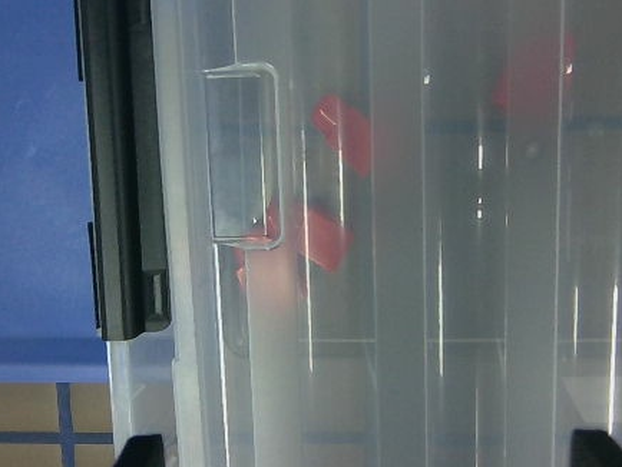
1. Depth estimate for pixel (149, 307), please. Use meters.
0.320 m
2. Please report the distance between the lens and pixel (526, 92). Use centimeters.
22.6 cm
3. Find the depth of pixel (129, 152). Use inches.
11.9 in
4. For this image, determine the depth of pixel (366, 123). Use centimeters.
23.2 cm
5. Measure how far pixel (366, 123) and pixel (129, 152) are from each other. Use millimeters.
124 mm
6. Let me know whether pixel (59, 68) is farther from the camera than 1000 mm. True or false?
false
